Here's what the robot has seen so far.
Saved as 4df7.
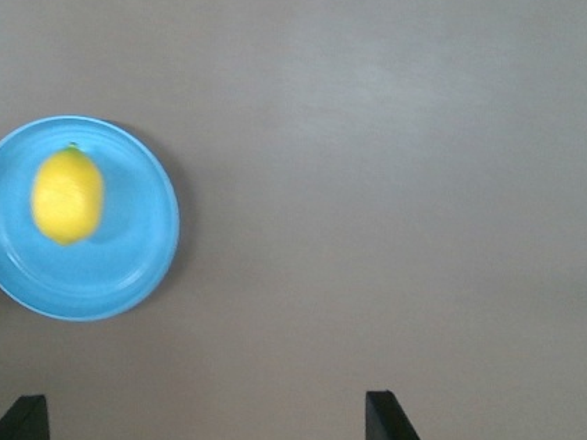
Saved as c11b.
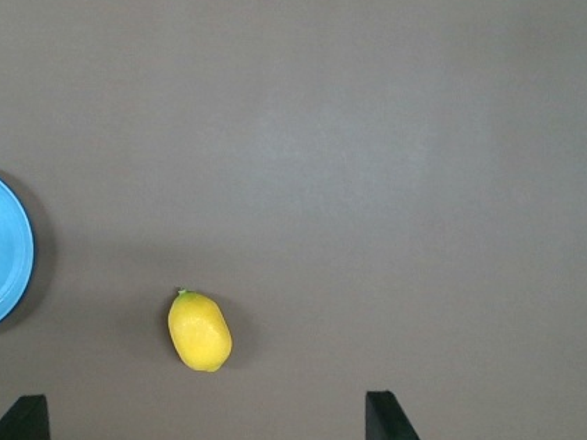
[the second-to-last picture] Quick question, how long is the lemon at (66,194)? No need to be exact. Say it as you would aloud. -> Three inches.
